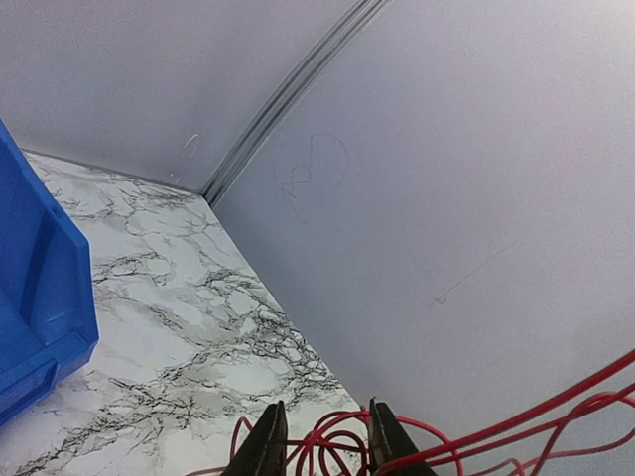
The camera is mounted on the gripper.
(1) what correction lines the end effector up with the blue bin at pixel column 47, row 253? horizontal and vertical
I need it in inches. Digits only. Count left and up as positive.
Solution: [7.1, 0.5]
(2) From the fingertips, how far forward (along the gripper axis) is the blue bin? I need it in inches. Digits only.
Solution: 3.3
